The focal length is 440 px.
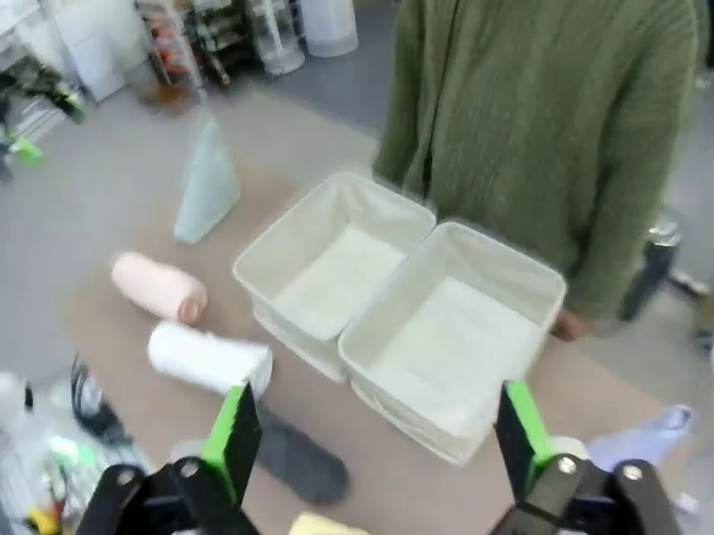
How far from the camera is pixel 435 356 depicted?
69.3 centimetres

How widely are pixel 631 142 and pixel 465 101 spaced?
0.252 m

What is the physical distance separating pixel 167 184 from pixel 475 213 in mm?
2245

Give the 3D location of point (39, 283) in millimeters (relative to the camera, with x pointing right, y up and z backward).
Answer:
(-1866, -87, -2142)

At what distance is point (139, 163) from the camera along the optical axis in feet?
8.712

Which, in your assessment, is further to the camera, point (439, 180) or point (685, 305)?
point (685, 305)

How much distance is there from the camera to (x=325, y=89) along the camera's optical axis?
2.880 metres

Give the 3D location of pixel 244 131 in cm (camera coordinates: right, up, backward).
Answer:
(-72.0, 86.6, -268.4)

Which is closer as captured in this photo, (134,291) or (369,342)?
(369,342)

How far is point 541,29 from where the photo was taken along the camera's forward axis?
0.483 m

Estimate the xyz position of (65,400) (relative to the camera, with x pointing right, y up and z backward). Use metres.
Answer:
(-0.685, -0.309, -0.851)

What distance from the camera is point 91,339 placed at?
797 millimetres

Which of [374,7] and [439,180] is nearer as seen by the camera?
[439,180]

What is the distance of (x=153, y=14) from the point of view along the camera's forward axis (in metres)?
2.582

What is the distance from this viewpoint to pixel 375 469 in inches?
23.70

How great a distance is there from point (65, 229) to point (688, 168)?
3896 millimetres

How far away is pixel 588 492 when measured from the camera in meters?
0.087

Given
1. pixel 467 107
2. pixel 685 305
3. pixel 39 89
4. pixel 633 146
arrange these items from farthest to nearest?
pixel 685 305 > pixel 467 107 > pixel 633 146 > pixel 39 89

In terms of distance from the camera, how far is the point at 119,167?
2670 mm

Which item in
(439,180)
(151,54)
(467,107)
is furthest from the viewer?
(151,54)

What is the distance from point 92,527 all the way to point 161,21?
3.487 metres

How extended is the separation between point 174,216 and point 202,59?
7.923 ft

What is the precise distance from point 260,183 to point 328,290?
35.7 centimetres
